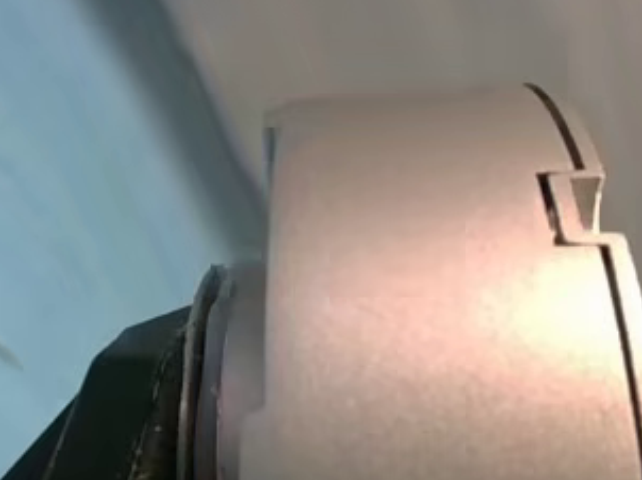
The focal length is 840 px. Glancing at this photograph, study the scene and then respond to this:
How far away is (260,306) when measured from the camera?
8.1 cm

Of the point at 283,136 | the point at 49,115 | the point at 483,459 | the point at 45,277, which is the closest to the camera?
the point at 483,459

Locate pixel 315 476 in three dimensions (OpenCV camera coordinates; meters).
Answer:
(0.000, 0.018, 0.063)

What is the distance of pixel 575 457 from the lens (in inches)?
2.56

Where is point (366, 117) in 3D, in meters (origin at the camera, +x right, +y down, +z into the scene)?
(0.005, -0.013, 0.087)

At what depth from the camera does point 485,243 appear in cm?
7.5

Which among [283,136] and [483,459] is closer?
[483,459]

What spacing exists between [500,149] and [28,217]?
0.243m

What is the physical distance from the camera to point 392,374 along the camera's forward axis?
0.220 ft

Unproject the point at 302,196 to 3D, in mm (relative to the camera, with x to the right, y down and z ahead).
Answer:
(-2, -4, 78)

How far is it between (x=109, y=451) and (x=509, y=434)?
0.032m

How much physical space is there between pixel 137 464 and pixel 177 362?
1.4cm

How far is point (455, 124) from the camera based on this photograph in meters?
0.087

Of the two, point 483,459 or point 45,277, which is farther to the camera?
point 45,277

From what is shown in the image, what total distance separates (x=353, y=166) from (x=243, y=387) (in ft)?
0.078

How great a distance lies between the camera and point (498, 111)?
0.291 feet

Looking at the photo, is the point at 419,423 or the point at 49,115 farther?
the point at 49,115

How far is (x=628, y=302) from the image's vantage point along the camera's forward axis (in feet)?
0.237

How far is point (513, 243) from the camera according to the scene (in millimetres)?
75

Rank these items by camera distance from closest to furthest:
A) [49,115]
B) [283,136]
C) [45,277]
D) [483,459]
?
[483,459] → [283,136] → [45,277] → [49,115]

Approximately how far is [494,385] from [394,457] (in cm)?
1.0

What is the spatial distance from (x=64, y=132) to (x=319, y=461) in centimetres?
31.7

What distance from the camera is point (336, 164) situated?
0.267ft
